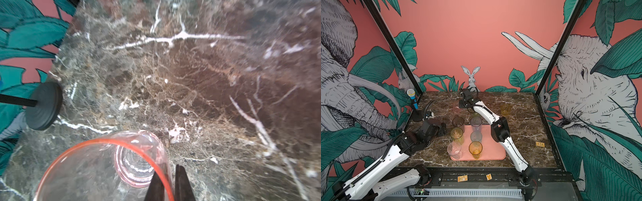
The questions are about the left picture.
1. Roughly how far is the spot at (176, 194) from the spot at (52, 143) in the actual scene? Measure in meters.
around 0.354 meters
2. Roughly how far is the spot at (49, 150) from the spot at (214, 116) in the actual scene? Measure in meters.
around 0.362 meters
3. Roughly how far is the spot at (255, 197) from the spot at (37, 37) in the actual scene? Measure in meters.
around 0.590 meters
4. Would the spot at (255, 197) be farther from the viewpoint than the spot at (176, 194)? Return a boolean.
true
